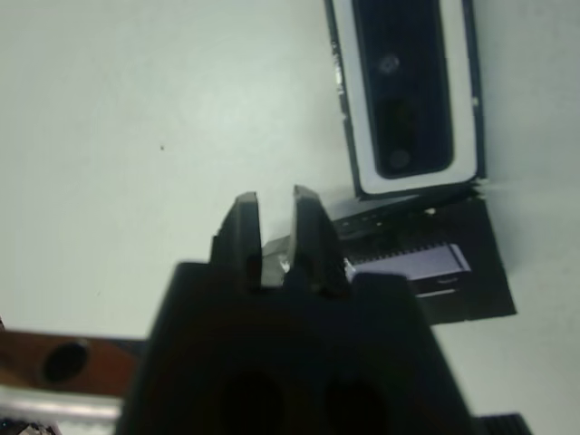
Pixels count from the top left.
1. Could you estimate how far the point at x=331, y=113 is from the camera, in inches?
5.3
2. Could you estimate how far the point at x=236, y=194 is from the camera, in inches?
6.7
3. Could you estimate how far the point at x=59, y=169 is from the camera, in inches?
9.2
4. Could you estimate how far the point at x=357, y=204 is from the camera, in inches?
5.6
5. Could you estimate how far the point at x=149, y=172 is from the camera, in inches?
7.6
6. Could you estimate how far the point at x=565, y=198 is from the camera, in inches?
4.2
